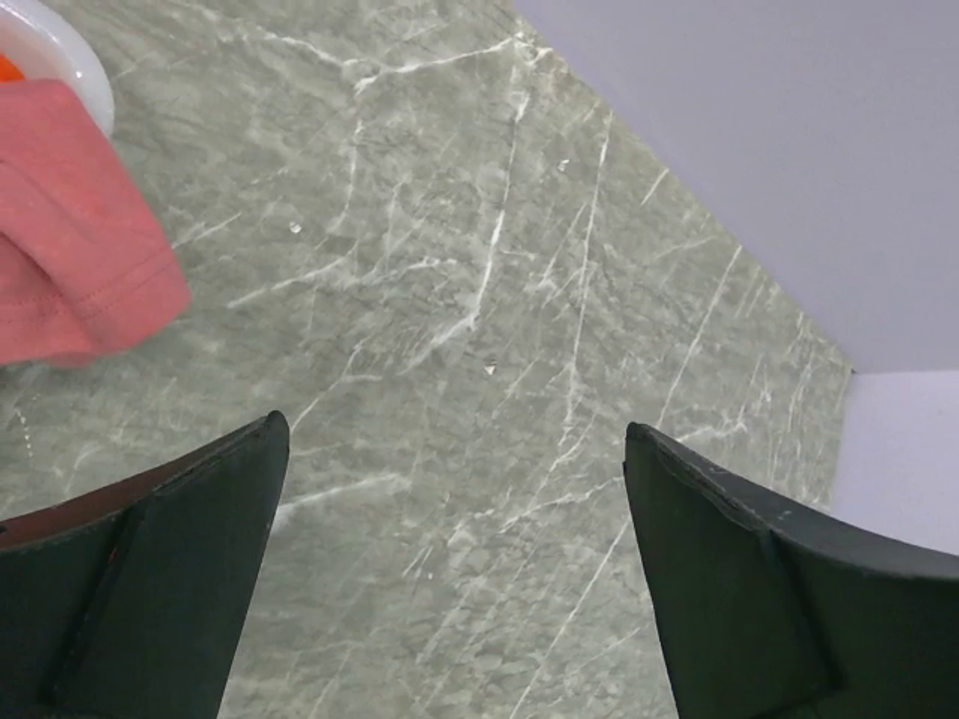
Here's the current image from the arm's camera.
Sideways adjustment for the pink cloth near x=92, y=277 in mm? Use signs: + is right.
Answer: -128
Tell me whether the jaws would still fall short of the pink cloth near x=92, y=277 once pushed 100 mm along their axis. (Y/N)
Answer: N
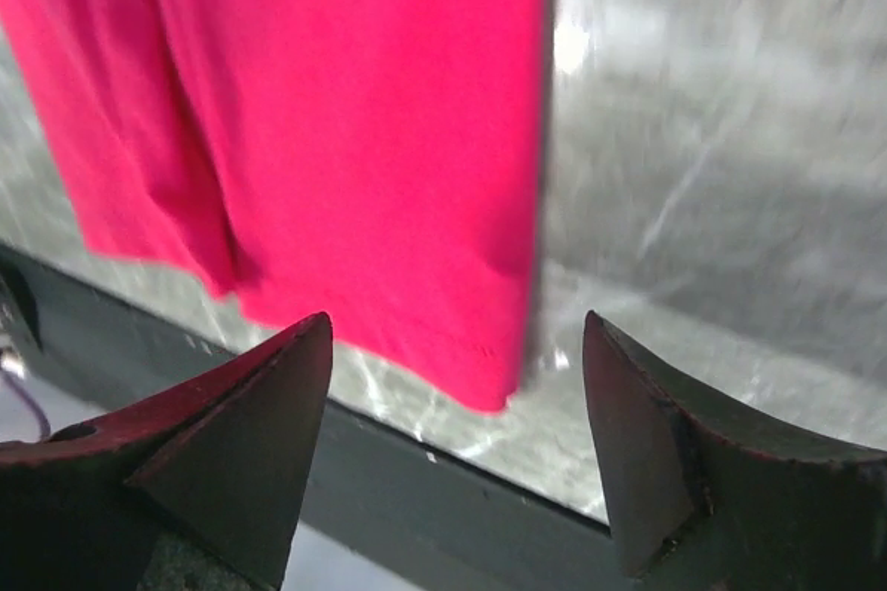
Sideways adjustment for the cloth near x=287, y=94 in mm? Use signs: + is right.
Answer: -53
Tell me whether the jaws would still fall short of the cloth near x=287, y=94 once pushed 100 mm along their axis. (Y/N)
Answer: N
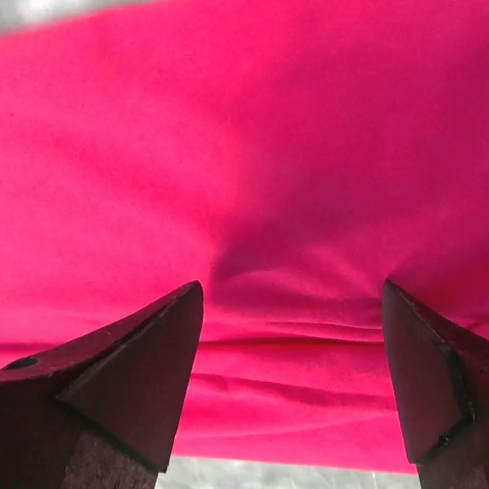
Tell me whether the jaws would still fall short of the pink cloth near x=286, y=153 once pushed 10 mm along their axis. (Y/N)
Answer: Y
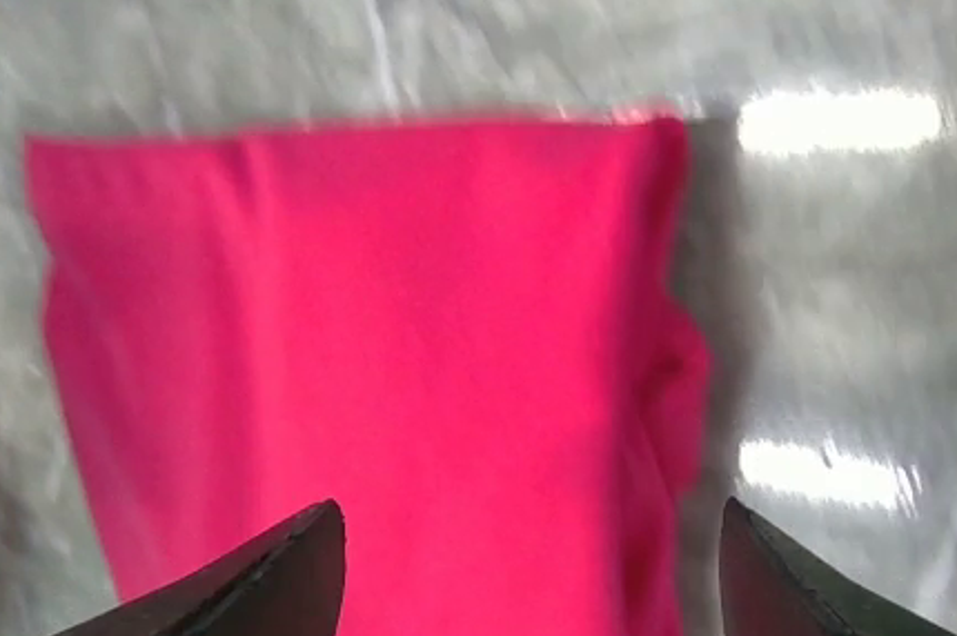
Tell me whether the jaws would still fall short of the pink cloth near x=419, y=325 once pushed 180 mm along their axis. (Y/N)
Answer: N
